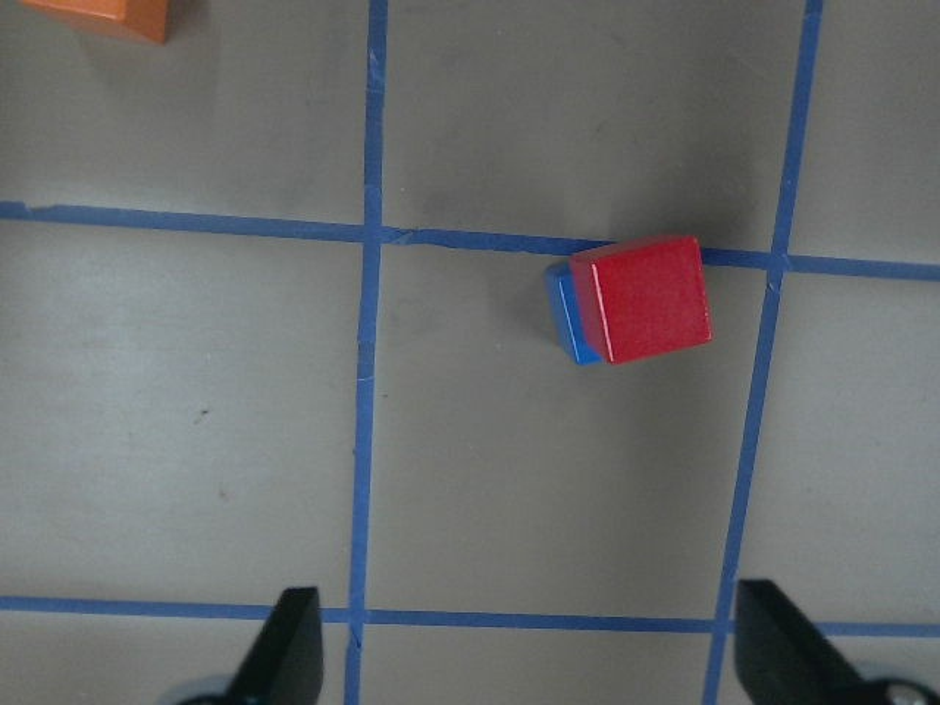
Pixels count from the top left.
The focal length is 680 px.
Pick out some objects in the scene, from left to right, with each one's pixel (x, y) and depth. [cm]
blue block: [558, 278]; 34.5 cm
red cube: [644, 298]; 30.0 cm

